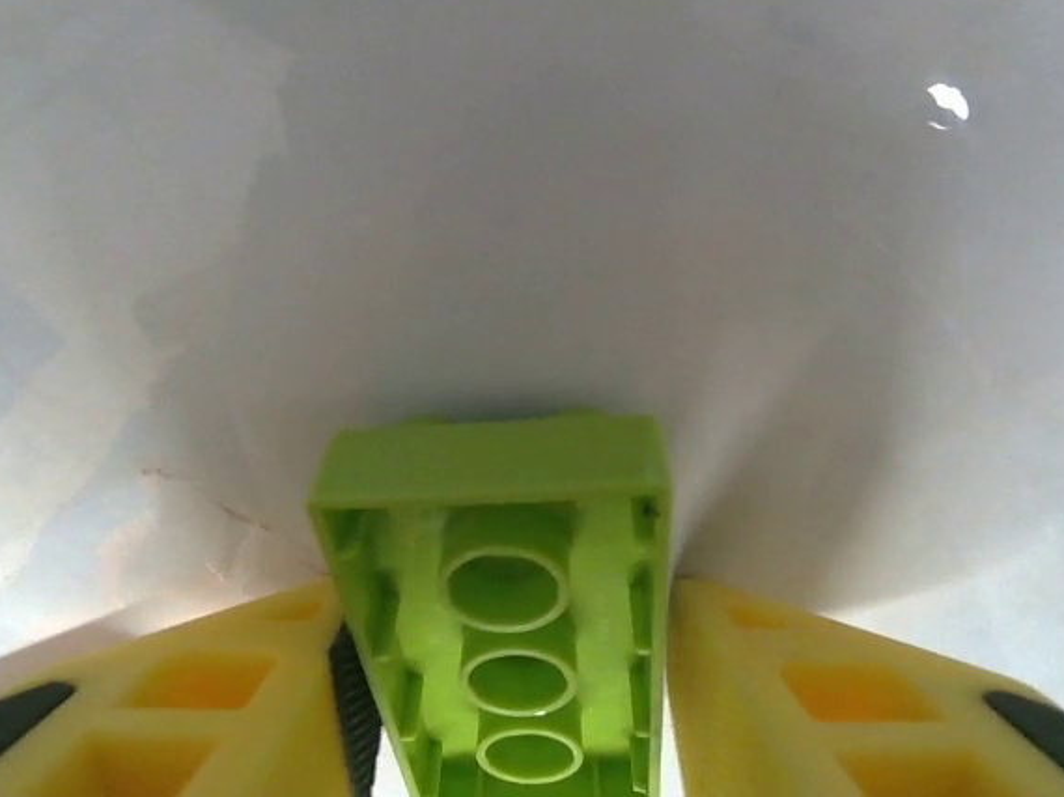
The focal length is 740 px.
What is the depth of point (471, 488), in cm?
6.3
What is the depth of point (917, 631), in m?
0.092
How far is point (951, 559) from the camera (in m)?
0.085
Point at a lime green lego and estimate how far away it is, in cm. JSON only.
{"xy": [495, 553], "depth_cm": 6.6}
